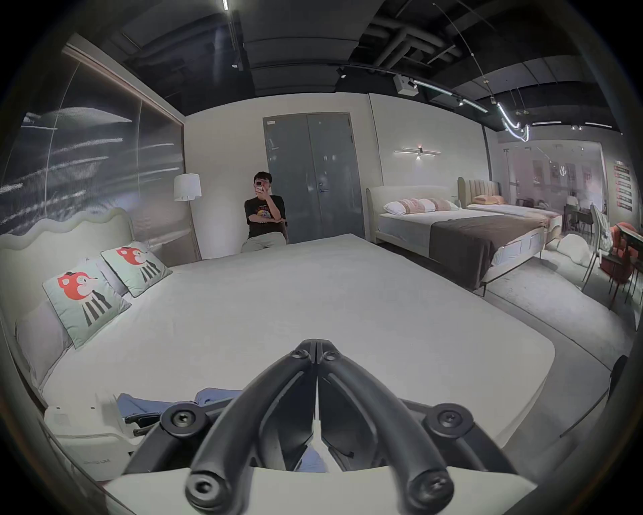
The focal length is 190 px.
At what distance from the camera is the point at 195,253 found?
8.350 feet

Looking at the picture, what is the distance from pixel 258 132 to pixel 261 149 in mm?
317

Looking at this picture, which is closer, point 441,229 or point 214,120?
point 441,229

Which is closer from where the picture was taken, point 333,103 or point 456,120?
point 333,103

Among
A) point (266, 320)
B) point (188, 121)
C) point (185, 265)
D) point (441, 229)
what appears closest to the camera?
point (266, 320)

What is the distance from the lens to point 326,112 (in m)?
2.576

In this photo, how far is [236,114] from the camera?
232.2cm

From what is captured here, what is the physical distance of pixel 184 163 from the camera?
2.350 metres

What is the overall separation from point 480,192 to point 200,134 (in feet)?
19.414

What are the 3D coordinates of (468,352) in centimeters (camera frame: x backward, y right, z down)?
(-27.6, 29.4, 18.7)

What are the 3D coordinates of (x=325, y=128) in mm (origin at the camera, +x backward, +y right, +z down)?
(-2659, 69, -2137)

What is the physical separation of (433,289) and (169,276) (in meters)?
1.510

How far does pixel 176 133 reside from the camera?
1994 mm

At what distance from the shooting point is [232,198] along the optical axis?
8.751ft

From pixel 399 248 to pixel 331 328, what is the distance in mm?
2416

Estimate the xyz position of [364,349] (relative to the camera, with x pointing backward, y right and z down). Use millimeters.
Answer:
(-357, 88, 187)

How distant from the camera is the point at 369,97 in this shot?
2581 mm

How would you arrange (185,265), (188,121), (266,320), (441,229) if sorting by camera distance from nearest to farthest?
1. (266,320)
2. (185,265)
3. (441,229)
4. (188,121)

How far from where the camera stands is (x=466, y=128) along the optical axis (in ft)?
9.822

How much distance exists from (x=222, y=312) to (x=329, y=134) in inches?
122.16

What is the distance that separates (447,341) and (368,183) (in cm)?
311.8

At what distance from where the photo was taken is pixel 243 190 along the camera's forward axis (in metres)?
2.679

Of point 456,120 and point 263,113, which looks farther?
point 456,120
